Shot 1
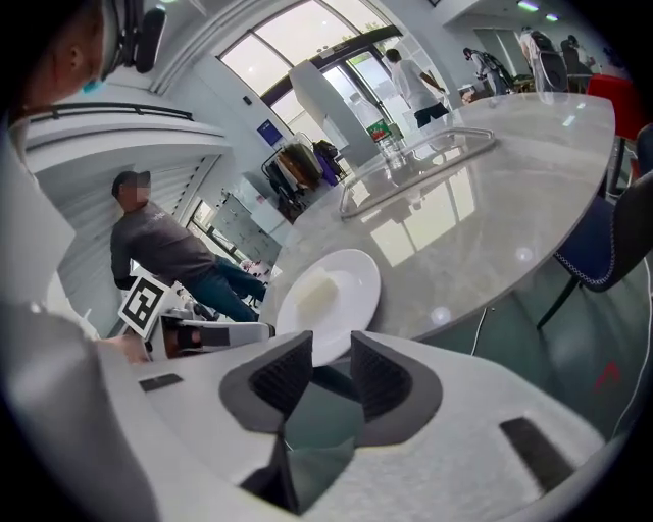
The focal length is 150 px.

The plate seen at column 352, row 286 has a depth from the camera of 17 centimetres.
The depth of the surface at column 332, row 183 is 264 centimetres.
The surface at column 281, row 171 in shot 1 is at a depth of 242 centimetres.
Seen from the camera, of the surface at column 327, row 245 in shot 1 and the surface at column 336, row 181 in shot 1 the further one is the surface at column 336, row 181 in shot 1.
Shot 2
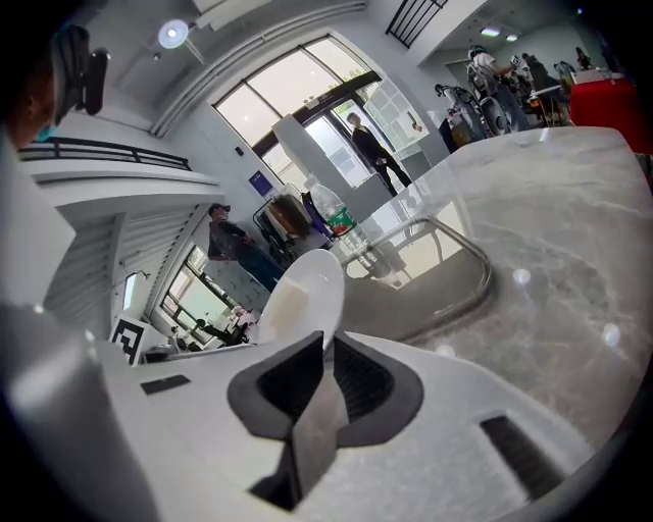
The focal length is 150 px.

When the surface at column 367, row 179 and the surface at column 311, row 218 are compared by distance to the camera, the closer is the surface at column 367, row 179.
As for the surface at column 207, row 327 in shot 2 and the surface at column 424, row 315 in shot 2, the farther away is the surface at column 207, row 327 in shot 2.
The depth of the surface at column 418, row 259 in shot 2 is 24 centimetres.
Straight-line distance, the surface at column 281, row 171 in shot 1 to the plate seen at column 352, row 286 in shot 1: 284 centimetres.
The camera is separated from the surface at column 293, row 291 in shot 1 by 23 centimetres.
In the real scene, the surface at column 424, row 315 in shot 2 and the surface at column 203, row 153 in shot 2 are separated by 421 centimetres, point to point.
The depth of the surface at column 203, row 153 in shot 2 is 238 centimetres.
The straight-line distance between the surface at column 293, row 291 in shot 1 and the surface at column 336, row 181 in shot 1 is 277 centimetres.
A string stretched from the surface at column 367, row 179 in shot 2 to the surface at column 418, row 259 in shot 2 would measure 166 centimetres.
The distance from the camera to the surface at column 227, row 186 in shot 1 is 279 centimetres.
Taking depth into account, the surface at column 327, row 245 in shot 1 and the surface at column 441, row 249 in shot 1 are 20 centimetres apart.
